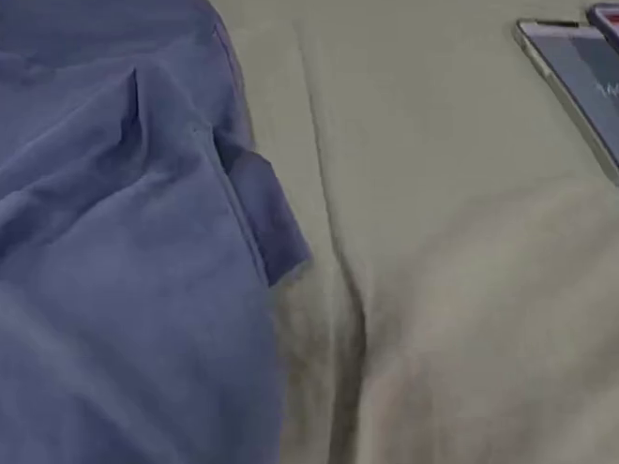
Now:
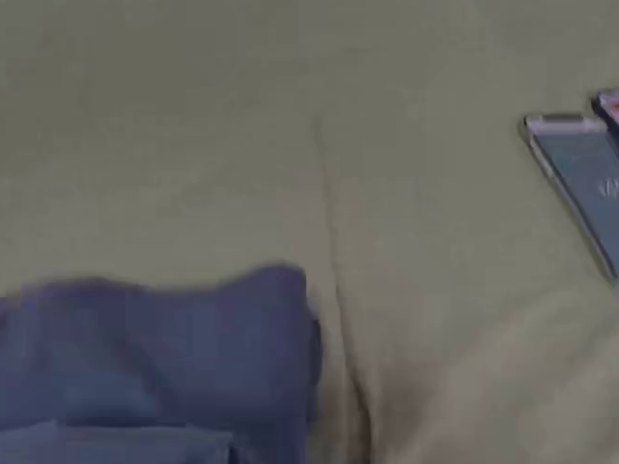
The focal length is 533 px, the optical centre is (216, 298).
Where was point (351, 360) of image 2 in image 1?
[338, 243]
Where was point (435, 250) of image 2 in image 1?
[427, 141]
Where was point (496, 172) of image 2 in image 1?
[489, 70]
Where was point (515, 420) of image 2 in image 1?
[522, 315]
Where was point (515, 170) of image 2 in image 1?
[509, 69]
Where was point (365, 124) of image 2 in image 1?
[349, 22]
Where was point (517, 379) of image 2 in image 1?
[522, 272]
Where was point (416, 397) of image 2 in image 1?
[412, 288]
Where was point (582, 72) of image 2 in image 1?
out of view
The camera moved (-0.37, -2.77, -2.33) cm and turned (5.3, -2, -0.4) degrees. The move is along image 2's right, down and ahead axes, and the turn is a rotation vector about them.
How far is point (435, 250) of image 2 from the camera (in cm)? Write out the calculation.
In image 1: (427, 141)
Lens distortion: too large to triangulate
Estimated depth ≈ 26.2 cm
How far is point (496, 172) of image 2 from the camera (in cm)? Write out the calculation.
In image 1: (489, 70)
Lens distortion: too large to triangulate
Estimated depth ≈ 28.9 cm
